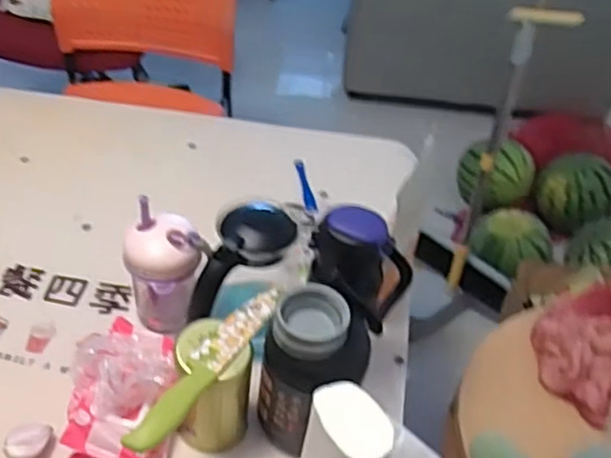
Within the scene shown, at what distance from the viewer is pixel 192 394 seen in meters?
0.624

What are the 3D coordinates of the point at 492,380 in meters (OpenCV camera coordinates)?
(0.312, 0.258, 1.192)

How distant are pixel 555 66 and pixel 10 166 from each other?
171.8cm

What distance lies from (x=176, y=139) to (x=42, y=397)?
1.809 feet

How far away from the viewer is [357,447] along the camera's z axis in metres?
0.600

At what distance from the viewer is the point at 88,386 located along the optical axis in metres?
0.727

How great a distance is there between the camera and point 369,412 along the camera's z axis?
0.624m

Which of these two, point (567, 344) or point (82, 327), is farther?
point (567, 344)

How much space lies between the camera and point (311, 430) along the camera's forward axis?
0.664 metres

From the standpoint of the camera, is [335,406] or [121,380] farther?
[121,380]

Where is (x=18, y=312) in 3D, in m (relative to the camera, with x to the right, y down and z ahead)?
(-0.389, 0.112, 0.863)

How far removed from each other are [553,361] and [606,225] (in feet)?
2.670

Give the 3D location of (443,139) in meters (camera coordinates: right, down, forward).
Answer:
(0.406, -0.265, 2.179)

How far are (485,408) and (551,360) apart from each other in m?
0.141

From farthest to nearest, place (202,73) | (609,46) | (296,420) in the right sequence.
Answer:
(202,73), (609,46), (296,420)

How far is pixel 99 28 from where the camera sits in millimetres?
1687

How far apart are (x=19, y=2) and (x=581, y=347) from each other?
62.62 inches

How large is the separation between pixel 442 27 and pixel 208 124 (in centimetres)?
120.0

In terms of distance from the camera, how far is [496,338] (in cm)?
126.6

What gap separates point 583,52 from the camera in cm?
221.3

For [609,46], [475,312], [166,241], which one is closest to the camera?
[166,241]

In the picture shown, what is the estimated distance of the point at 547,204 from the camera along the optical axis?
81.89 inches
